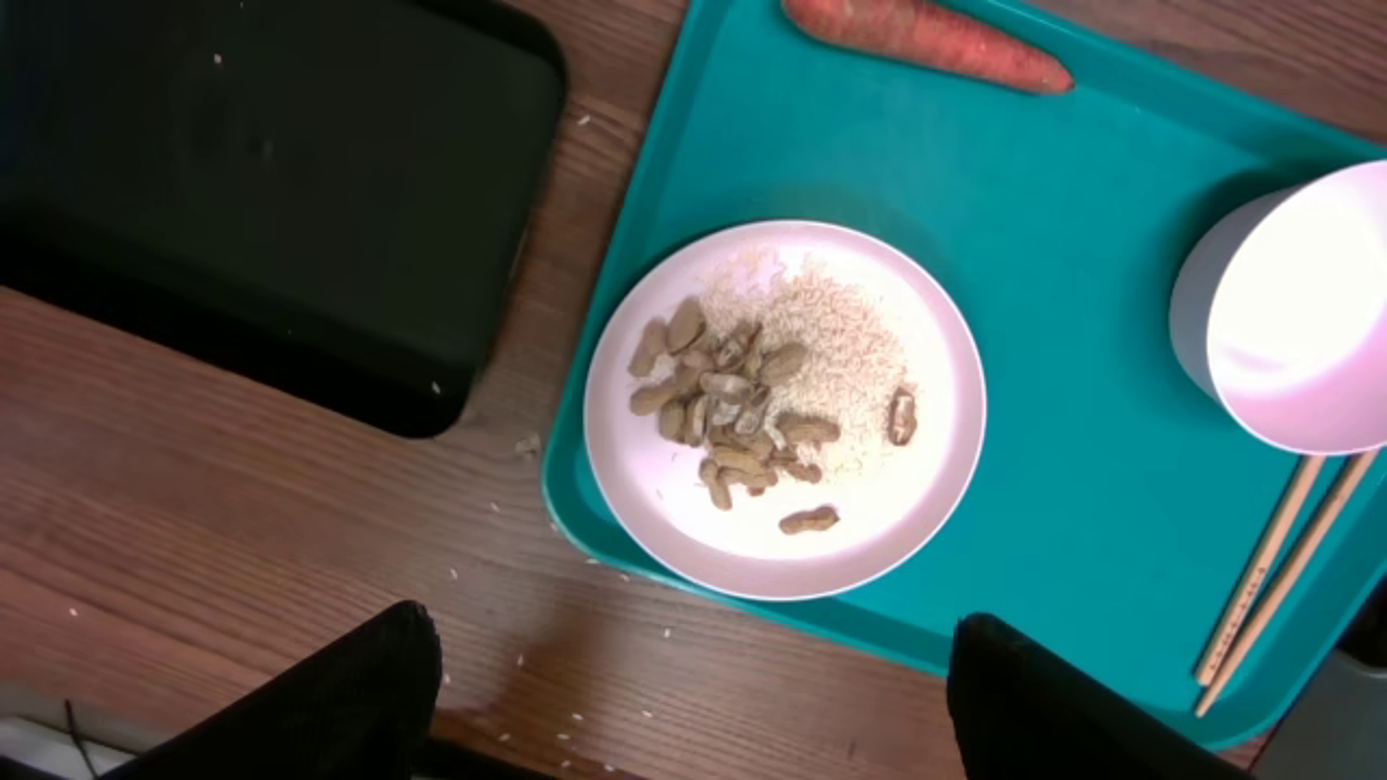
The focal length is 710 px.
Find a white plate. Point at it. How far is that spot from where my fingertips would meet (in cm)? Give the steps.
Where the fingertips would meet: at (689, 641), depth ≈ 9.5 cm
White plate: at (724, 549), depth ≈ 36.3 cm
Ahead = object depth − fingertip depth = 36.3 − 9.5 = 26.8 cm
Right of the fingertips ≈ 1.5 cm
Down from the fingertips ≈ 4.7 cm
Straight-line distance = √(ahead² + right² + down²) = √(26.8² + 1.5² + 4.7²) = 27.3 cm
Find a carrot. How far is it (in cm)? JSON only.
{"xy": [913, 31], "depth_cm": 27.9}
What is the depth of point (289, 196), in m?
0.325
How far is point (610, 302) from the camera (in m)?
0.330
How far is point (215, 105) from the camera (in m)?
0.316
